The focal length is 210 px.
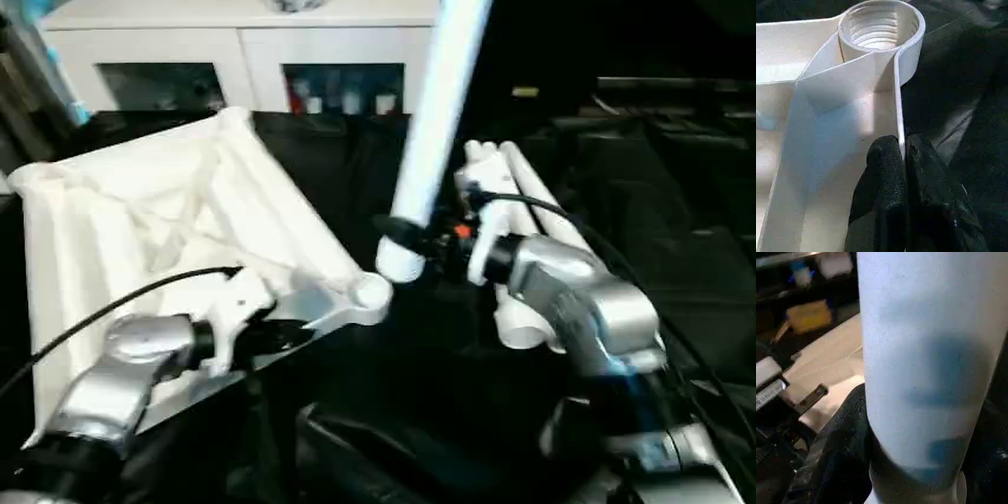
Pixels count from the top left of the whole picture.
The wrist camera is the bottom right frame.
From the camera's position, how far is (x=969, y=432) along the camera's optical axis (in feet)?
0.23

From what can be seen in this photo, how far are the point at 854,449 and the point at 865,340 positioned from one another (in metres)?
0.03

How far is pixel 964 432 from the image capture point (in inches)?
2.62

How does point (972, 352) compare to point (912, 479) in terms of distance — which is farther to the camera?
point (912, 479)

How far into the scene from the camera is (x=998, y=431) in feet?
0.22

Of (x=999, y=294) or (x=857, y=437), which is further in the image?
(x=857, y=437)

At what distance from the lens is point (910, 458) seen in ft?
0.23

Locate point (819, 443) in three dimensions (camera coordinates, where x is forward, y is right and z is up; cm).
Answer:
(6.6, -1.9, -2.0)

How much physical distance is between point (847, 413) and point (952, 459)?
41mm

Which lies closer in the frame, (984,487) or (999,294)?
(999,294)

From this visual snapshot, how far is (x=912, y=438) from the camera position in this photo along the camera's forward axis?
0.07 m

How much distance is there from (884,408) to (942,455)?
26mm

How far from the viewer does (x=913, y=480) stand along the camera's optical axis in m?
0.07

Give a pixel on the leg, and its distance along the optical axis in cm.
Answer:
(935,356), 5.1 cm

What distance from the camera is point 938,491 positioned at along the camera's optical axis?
7.8 centimetres

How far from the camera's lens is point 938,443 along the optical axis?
0.215 feet

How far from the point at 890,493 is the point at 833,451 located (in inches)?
1.48

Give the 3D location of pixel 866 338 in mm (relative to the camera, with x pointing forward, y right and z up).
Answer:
(62, -5, 12)
